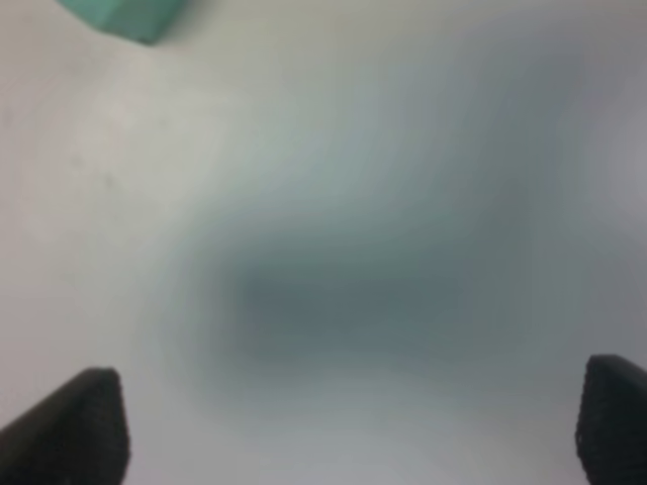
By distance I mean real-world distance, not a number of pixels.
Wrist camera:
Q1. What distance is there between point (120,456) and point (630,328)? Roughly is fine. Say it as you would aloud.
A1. fourteen centimetres

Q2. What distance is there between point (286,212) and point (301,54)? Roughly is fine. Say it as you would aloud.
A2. four centimetres

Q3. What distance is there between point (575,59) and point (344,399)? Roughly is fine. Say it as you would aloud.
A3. eleven centimetres

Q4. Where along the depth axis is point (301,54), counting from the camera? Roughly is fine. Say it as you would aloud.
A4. sixteen centimetres

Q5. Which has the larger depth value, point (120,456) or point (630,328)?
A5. point (630,328)

